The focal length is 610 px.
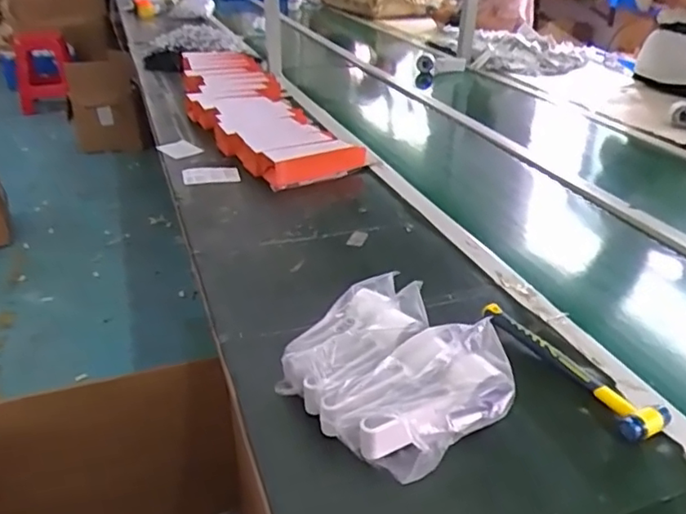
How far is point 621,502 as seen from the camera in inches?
21.56

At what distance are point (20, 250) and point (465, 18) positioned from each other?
6.410ft

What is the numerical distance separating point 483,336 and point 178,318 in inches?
66.41

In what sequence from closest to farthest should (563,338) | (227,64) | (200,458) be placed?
(563,338) < (200,458) < (227,64)

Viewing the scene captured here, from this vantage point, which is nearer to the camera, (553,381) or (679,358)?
(553,381)

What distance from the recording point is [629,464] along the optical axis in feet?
1.931

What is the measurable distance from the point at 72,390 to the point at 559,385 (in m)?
0.668

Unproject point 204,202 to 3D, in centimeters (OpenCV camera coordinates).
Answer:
(-25.7, -10.1, 113.0)

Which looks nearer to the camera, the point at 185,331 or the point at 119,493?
the point at 119,493

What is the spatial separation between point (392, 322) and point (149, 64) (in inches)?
63.07

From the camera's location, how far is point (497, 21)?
2.710 metres

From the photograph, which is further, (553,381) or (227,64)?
(227,64)

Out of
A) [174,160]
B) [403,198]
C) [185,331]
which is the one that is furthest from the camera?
[185,331]

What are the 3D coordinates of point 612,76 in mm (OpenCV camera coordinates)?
(976, -654, 2199)

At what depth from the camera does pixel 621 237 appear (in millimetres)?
2179

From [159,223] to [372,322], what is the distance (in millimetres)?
2175

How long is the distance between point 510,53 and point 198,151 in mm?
1249

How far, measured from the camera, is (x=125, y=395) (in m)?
0.881

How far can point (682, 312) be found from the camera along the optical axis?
2170mm

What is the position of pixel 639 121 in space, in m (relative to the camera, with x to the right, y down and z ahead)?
(0.821, -0.377, 1.686)

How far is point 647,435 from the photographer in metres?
0.606

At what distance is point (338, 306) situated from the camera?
717 mm

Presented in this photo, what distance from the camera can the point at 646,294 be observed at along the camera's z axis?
7.213 ft
